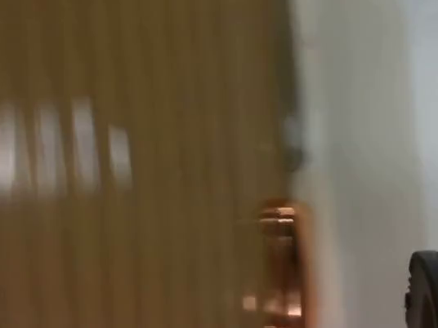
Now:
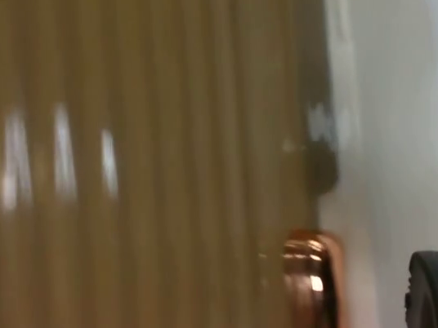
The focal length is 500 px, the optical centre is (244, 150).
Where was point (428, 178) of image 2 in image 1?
[404, 165]
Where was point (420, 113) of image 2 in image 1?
[398, 107]
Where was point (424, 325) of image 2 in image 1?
on the gripper
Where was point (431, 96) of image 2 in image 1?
[408, 92]
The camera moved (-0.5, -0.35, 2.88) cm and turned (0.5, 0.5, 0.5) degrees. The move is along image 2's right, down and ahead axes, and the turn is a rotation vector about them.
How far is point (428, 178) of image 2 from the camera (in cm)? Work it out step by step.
In image 1: (404, 165)
Lens distortion: small
With the camera's turn undone = (404, 165) rotated by (-0.5, -0.5, -0.5) degrees = (399, 168)
Shift in x = 399 − 428 = -29 px
Pixels from centre = 399 − 244 = 155 px
Depth = (focal length × move right − pixels from centre × move ahead) / shift = (500 × (-0.5) − 155 × 2.88) / (-29) = (-250 − 446.4) / (-29) = -696.4 / (-29) = 24.0 cm
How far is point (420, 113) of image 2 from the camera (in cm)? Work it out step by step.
In image 1: (398, 107)
Lens distortion: small
With the camera's turn undone = (398, 107) rotated by (-0.5, -0.5, -0.5) degrees = (393, 110)
Shift in x = 393 − 420 = -27 px
Pixels from centre = 393 − 244 = 149 px
Depth = (focal length × move right − pixels from centre × move ahead) / shift = (500 × (-0.5) − 149 × 2.88) / (-27) = (-250 − 429.12) / (-27) = -679.12 / (-27) = 25.2 cm
